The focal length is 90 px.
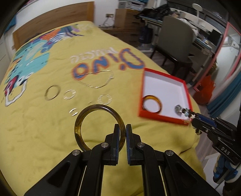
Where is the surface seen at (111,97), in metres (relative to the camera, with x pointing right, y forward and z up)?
(-0.037, 0.300, 0.016)

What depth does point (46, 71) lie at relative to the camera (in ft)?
1.11

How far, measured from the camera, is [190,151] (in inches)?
8.69

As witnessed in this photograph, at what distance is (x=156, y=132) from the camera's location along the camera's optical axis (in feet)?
0.82

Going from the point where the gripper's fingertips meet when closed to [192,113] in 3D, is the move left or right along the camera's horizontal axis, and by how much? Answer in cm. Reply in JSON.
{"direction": "right", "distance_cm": 14.1}

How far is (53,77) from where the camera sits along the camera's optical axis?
0.32 meters

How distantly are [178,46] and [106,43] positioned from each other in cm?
68.9

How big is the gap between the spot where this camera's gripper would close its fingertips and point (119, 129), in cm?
2.5

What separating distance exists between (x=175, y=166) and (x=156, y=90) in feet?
1.08

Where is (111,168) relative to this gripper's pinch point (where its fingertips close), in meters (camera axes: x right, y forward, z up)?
(-0.026, 0.050, -0.120)

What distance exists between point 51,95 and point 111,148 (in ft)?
1.08

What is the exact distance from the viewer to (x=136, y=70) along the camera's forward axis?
1.293ft

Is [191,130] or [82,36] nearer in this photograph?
[191,130]

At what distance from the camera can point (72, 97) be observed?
278mm

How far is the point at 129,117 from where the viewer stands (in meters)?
0.27

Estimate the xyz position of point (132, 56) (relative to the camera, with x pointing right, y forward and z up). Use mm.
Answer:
(55, 478, 266)

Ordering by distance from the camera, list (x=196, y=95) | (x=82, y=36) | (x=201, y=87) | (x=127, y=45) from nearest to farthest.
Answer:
1. (x=127, y=45)
2. (x=82, y=36)
3. (x=196, y=95)
4. (x=201, y=87)

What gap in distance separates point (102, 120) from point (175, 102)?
11.00 inches

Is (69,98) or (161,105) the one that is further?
(161,105)

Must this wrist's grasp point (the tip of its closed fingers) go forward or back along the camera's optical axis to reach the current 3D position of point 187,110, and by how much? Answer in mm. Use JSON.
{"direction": "forward", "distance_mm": 25}

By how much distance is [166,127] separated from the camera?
0.26 meters

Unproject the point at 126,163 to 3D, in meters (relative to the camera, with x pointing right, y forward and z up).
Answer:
(0.010, 0.187, -0.143)

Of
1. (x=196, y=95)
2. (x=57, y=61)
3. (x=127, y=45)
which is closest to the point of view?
(x=57, y=61)

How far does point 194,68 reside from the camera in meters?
1.07

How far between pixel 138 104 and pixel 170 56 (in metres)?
0.84

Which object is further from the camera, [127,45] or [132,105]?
[127,45]

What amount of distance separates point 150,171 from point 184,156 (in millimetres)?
275
